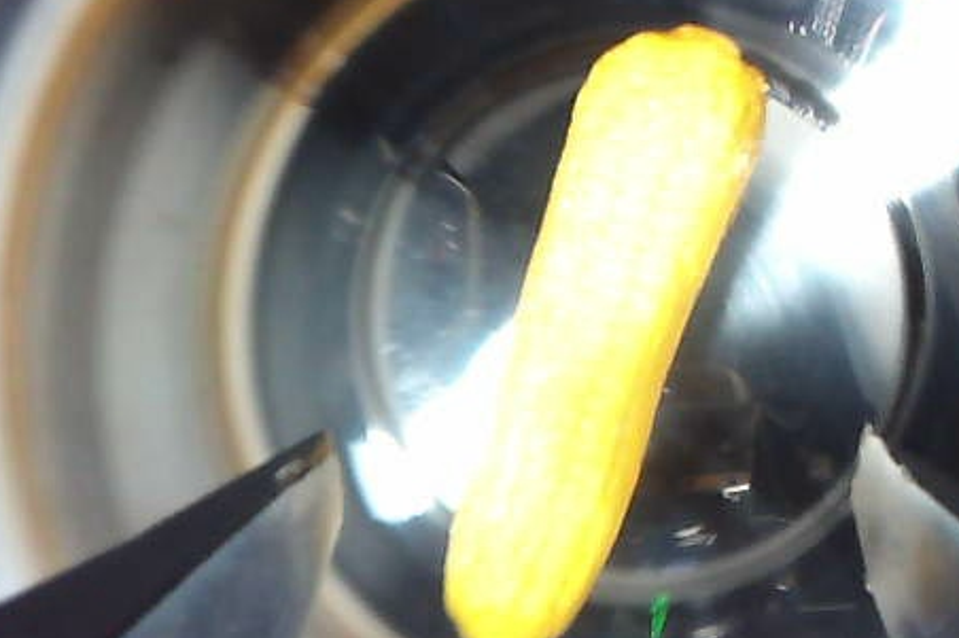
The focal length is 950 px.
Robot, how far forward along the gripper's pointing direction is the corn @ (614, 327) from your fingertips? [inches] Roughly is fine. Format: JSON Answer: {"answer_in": 2}
